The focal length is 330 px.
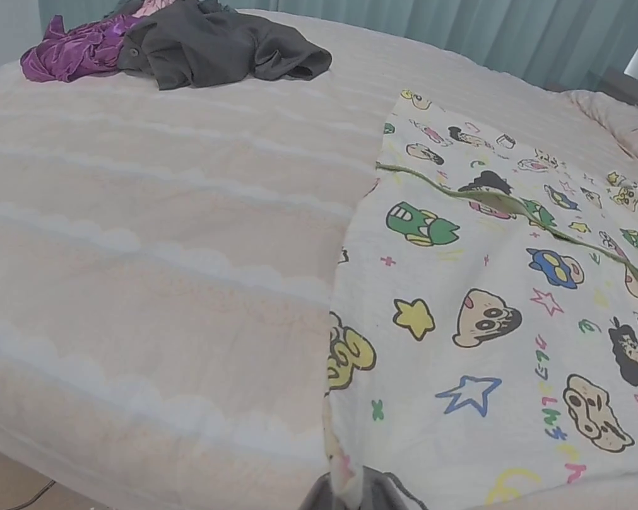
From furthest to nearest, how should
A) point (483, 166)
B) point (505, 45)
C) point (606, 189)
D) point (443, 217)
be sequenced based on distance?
point (505, 45) → point (606, 189) → point (483, 166) → point (443, 217)

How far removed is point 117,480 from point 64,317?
0.086 m

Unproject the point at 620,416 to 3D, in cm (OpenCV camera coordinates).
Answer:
(15.5, 7.8, 11.3)

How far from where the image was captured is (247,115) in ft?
1.097

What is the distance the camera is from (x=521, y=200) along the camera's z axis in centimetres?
25.8

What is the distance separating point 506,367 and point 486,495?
2.34 inches

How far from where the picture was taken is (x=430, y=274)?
0.168 m

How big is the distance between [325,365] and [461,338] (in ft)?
0.213

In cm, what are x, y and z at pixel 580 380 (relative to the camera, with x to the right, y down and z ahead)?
(13.4, 6.1, 12.8)

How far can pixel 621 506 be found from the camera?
0.094 m

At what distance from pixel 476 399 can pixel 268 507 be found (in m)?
0.103

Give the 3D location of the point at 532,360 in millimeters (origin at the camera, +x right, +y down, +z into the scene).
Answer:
(104, 49, 134)

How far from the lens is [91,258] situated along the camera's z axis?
16.7 cm

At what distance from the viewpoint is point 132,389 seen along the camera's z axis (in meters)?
0.126

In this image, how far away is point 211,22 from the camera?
1.477 ft

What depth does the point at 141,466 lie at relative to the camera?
0.122 m

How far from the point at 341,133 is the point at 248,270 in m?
0.209

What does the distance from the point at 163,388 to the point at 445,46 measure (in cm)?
173.7

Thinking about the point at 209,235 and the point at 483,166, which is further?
the point at 483,166

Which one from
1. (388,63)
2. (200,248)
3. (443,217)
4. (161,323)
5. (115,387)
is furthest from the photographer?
(388,63)

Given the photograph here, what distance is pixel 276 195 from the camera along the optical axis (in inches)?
9.11

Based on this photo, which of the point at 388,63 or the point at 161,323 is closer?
the point at 161,323

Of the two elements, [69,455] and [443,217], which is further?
[443,217]
